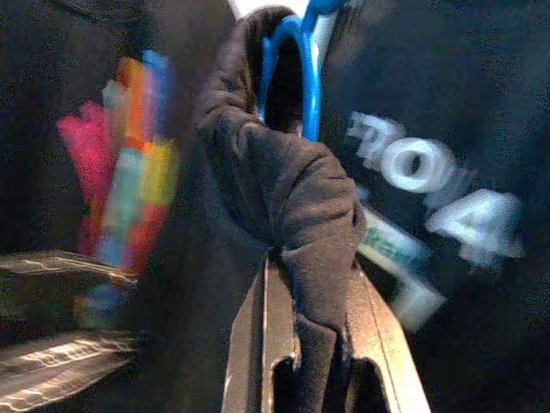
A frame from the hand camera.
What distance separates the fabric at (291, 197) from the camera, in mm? 87 mm
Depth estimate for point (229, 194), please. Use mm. 121 mm
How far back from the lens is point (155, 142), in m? 0.404 m
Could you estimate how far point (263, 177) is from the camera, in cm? 10.2 cm
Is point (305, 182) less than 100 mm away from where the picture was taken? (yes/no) yes
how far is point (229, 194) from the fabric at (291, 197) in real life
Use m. 0.040 m
